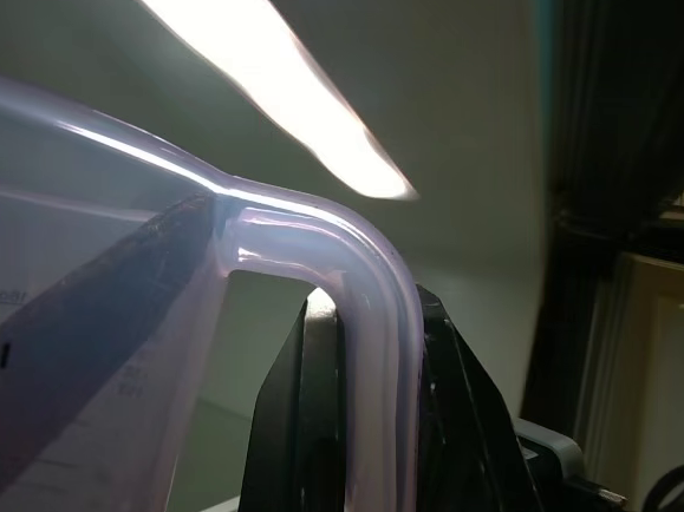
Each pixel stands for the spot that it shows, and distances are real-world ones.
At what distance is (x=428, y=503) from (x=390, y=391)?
0.052 feet

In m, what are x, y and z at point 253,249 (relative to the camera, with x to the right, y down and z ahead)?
(-0.016, -0.001, 0.087)

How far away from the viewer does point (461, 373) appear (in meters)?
0.072

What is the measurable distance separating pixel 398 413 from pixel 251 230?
40 millimetres

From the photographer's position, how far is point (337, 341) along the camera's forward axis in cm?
7.4

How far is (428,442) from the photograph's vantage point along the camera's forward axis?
0.225ft

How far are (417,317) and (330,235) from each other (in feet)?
0.065

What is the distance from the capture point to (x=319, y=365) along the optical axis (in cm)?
7.2

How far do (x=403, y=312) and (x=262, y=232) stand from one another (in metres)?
0.029

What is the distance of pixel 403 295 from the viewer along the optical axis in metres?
0.078

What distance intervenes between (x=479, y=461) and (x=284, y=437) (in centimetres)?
2.6

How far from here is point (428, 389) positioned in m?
0.071

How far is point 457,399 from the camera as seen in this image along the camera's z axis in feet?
0.227

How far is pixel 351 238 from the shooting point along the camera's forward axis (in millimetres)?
81

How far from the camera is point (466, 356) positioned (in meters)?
0.074

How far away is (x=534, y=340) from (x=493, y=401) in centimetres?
33.3

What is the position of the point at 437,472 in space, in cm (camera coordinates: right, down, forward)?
(1.3, 3.0, 6.7)

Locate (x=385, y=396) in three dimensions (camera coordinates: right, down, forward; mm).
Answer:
(7, 21, 73)
